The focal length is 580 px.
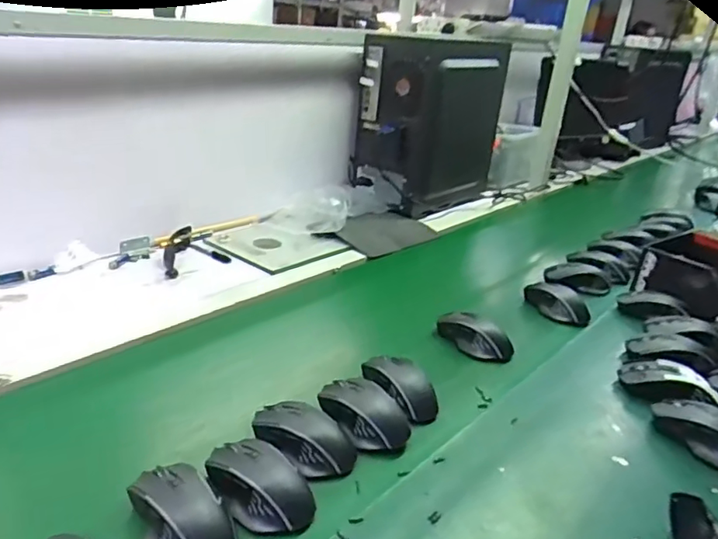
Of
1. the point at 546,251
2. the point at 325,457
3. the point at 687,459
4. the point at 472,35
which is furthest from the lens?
the point at 546,251

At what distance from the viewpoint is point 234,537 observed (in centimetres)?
49.2

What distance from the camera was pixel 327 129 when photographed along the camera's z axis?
1.256 metres

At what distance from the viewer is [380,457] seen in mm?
616

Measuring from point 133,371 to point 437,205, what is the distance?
2.798 feet

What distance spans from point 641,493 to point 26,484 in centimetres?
70.9

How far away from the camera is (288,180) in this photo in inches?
48.70

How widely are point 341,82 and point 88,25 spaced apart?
0.501 metres

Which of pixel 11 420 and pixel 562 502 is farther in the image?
pixel 11 420

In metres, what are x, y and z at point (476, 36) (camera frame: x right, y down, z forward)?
(0.325, -0.648, 1.636)

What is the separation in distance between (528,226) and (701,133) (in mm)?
1105

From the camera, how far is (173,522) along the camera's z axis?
46.6cm

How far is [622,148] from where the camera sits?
1.846m

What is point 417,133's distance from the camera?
1.234 metres

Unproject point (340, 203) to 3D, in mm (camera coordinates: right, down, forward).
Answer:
(-40, -137, 1209)

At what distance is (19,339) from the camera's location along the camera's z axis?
0.736m

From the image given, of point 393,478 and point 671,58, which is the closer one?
point 393,478

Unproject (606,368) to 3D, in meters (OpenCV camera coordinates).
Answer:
(0.329, 0.132, 0.801)

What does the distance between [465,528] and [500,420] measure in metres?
0.175

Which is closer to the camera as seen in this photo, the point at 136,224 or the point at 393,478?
the point at 393,478

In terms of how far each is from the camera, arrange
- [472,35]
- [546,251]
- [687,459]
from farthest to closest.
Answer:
[546,251]
[472,35]
[687,459]

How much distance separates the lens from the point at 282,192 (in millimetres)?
1240

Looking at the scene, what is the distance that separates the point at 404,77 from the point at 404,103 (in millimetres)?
53
